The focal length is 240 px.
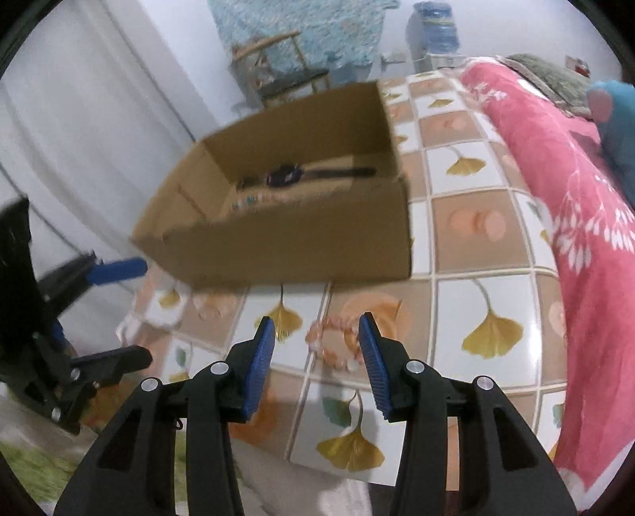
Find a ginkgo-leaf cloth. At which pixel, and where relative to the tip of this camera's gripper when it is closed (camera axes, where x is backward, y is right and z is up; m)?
[492, 329], offset (-0.018, 0.137, -0.015)

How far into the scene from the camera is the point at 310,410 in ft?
0.570

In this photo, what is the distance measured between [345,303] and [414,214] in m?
0.122

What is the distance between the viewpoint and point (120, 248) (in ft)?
3.444

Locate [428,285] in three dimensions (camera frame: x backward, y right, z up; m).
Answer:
(-0.197, 0.099, -0.020)

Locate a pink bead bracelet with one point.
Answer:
(337, 345)

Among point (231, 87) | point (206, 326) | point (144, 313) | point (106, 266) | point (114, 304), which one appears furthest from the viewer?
point (231, 87)

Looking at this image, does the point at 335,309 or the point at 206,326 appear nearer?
the point at 335,309

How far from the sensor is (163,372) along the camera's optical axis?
244 millimetres

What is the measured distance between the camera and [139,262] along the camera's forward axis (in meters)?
0.167

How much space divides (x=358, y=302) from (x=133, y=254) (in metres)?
1.427

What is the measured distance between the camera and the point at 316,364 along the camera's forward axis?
196mm

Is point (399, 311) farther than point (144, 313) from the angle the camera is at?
No

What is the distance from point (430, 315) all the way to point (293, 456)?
164mm

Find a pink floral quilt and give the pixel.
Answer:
(556, 167)

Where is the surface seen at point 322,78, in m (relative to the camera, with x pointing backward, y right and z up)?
(-1.030, 0.041, 0.980)

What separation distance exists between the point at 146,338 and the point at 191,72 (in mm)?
1652

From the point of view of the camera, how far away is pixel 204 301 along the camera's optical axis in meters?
0.285

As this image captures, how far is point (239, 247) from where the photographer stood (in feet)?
0.661

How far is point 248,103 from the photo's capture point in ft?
5.364
